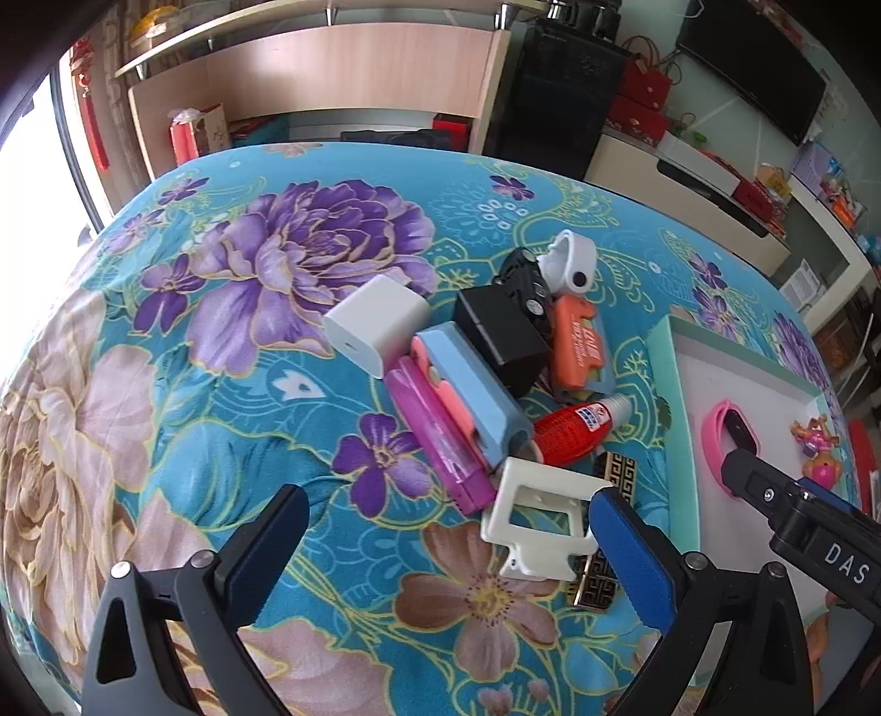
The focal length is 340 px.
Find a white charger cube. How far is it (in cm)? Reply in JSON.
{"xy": [371, 326], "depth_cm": 15.8}
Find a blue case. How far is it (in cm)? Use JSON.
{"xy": [502, 426], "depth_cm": 12.8}
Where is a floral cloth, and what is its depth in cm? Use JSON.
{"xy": [185, 384], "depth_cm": 15.1}
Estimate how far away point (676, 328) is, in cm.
20.0
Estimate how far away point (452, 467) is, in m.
0.141
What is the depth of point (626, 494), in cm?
14.5
